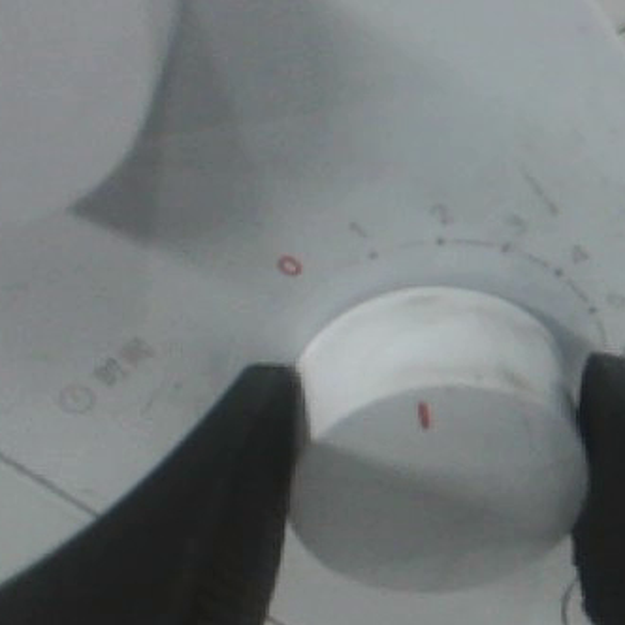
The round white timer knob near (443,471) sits 1.3 centimeters from the gripper's fingertips.
